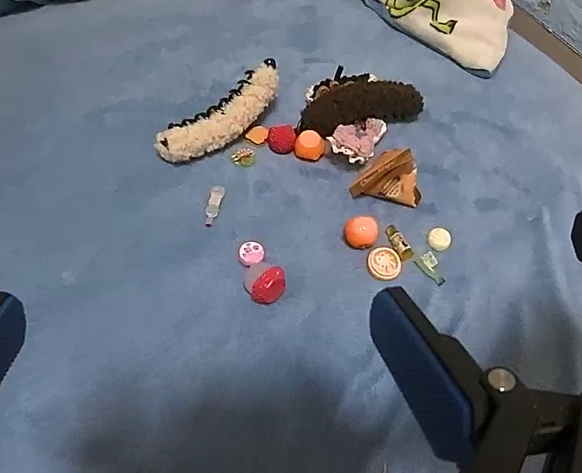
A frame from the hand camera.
farther from lens, the spot at pixel (38, 75) or the spot at pixel (101, 26): the spot at pixel (101, 26)
farther from lens, the spot at pixel (182, 198) or the spot at pixel (57, 106): the spot at pixel (57, 106)
farther from lens, the spot at pixel (260, 188) or the spot at pixel (72, 66): the spot at pixel (72, 66)
the spot at pixel (225, 251) depth value: 290 millimeters
